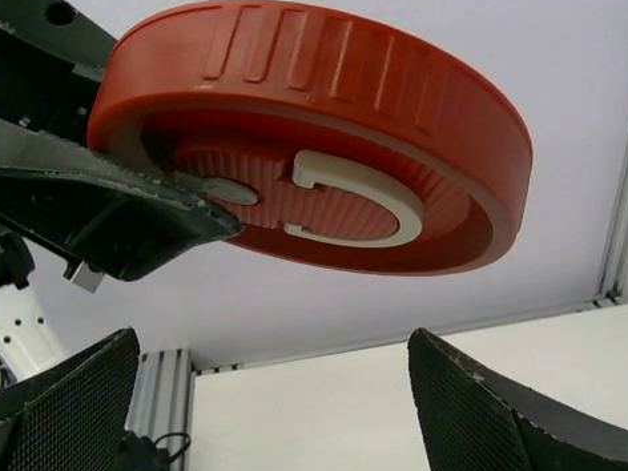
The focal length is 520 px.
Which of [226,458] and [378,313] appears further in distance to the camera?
[378,313]

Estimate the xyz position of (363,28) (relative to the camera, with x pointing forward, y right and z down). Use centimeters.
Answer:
(9.5, 0.9, -3.7)

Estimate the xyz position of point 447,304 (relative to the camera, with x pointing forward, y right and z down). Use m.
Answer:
(0.891, 0.225, 0.117)

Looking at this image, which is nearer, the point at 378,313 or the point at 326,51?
the point at 326,51

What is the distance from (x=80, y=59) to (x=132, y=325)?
74.8 centimetres

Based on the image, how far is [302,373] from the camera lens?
789 millimetres

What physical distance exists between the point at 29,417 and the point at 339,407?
2.230ft

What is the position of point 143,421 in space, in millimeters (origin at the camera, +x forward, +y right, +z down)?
(730, -249, 270)

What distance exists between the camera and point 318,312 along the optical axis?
0.86 metres

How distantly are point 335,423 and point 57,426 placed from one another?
2.139 feet

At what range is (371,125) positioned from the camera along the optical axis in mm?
93

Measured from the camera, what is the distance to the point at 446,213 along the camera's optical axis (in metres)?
0.14

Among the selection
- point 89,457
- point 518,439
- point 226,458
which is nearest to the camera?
point 518,439

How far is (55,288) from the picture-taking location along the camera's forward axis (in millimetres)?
775

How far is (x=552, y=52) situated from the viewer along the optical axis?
0.71 meters

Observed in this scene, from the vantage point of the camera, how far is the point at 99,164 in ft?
0.43

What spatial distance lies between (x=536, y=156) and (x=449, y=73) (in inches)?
29.48

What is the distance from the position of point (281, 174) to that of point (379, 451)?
1.988 ft

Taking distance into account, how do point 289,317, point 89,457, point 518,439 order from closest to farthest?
point 518,439, point 89,457, point 289,317

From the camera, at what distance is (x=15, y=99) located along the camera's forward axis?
0.535 feet

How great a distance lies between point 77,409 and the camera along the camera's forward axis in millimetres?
100

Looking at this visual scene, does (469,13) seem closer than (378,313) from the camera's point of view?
Yes

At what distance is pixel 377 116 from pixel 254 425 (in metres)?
0.69
